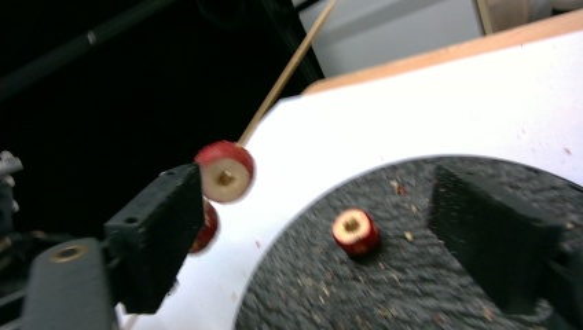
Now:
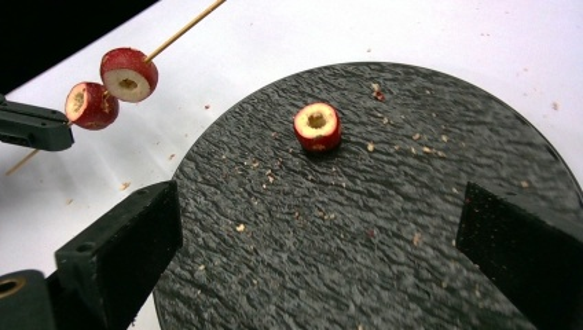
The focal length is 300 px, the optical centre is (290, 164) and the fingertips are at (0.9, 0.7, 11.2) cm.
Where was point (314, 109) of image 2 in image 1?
[347, 216]
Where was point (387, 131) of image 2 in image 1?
[418, 216]
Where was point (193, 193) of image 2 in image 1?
[257, 323]
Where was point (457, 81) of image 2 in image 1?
[461, 157]
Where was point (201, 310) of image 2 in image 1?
out of view
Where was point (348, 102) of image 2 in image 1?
[375, 202]
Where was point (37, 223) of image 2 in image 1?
out of view
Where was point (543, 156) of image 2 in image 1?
[571, 194]
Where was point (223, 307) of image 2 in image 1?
out of view
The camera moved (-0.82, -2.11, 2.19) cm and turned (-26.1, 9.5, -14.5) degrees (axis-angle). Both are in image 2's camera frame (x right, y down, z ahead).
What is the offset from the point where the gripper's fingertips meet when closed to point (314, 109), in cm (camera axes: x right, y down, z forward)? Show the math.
Match in image 1: (347, 216)
Lens distortion: small
With the camera's turn undone = (347, 216) rotated by (26.1, -9.5, 14.5) degrees = (300, 84)
Disparity in y = 84 - 109 = -25 px
Pixels from centre = 84 - 164 = -80 px
Depth = (focal length · move down - pixels from centre · move ahead) / disparity = (300 · (-2.11) - (-80) · 2.19) / (-25) = (-633 - (-175.2)) / (-25) = -457.8 / (-25) = 18.3 cm
Right of the camera = (x - centre x) · depth / focal length = (314 - 290) · 18.3 / 300 = 1.5 cm
Down from the camera = (y - centre y) · depth / focal length = (109 - 164) · 18.3 / 300 = -3.4 cm
Offset = (right, down, depth) - fingertips = (1.5, -3.4, 18.3) - (0.9, 0.7, 11.2) = (0.6, -4.1, 7.1) cm
Between the fingers? no
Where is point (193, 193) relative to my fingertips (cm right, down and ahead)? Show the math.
Match in image 1: (257, 323)
Lens distortion: small
With the camera's turn undone = (257, 323) rotated by (26.1, -9.5, 14.5) degrees = (192, 159)
Disparity in y = 159 - 193 = -34 px
Pixels from centre = 159 - 164 = -5 px
Depth = (focal length · move down - pixels from centre · move ahead) / disparity = (300 · (-2.11) - (-5) · 2.19) / (-34) = (-633 - (-10.95)) / (-34) = -622.05 / (-34) = 18.3 cm
Right of the camera = (x - centre x) · depth / focal length = (193 - 290) · 18.3 / 300 = -5.9 cm
Down from the camera = (y - centre y) · depth / focal length = (193 - 164) · 18.3 / 300 = 1.8 cm
Offset = (right, down, depth) - fingertips = (-5.9, 1.8, 18.3) - (0.9, 0.7, 11.2) = (-6.8, 1.1, 7.1) cm
Between the fingers? no
